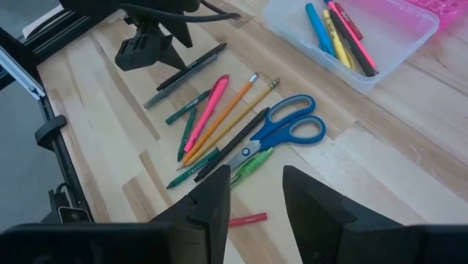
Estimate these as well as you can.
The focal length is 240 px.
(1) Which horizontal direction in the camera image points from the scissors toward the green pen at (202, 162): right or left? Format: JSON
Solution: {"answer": "left"}
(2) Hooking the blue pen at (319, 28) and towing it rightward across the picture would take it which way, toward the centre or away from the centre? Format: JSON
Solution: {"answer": "away from the centre"}
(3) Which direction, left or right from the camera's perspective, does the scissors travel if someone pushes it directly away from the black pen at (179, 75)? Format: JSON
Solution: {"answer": "right"}
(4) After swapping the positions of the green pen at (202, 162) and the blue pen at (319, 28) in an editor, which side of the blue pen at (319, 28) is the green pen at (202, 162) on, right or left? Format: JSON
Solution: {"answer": "right"}
